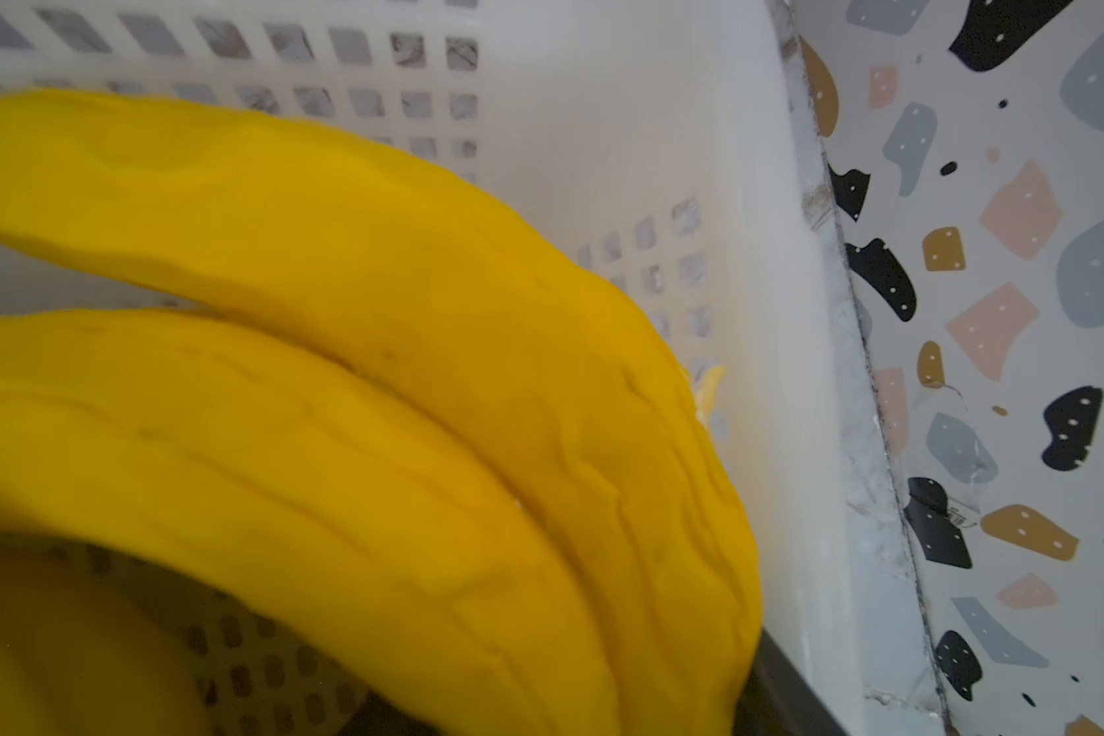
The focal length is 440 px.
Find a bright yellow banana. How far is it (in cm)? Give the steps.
Position in the image: (273, 218)
Edge pixels: (97, 95), (757, 639)
Apparent size = √((757 - 97)² + (639 - 95)²) = 855 px
Physical size ≈ 12.9 cm
Depth = focal length × physical size / apparent size = 440 × 12.9 / 855 = 6.6 cm
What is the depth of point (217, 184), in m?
0.064
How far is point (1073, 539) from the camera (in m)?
0.215
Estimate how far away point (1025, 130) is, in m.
0.183
